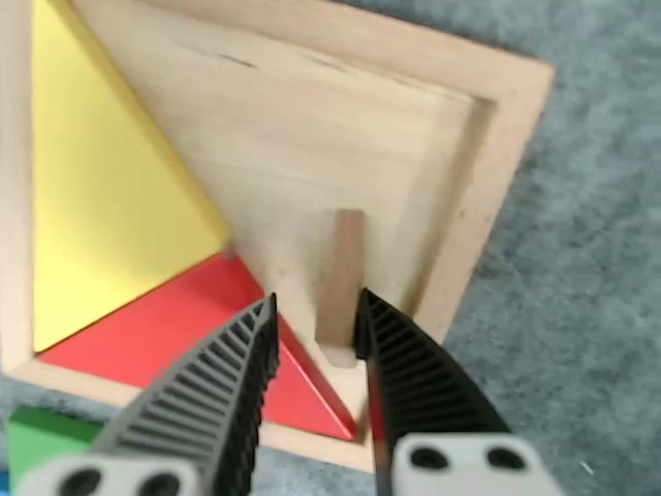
How far into the scene is the spot at (x=152, y=171), counting from the camera? Answer in metres. Roughly is fine.
0.11 metres
Is it the spot at (x=42, y=353) or the spot at (x=156, y=105) that's closer to the camera?
The spot at (x=156, y=105)
Okay, the spot at (x=152, y=276) versus the spot at (x=570, y=30): which one's closer to the camera?
The spot at (x=570, y=30)
Tell me how far into the scene the spot at (x=425, y=152) sits, measured from the camera. Answer in metres. Roughly is fine.
0.11 metres
Estimate how far from the lens the spot at (x=496, y=195) is. Answer in metres. Roughly is fine.
0.10 metres
What is the direct line distance between the spot at (x=496, y=195) and the spot at (x=156, y=105)? Answer in metres. Roughly is fine.
0.08 metres
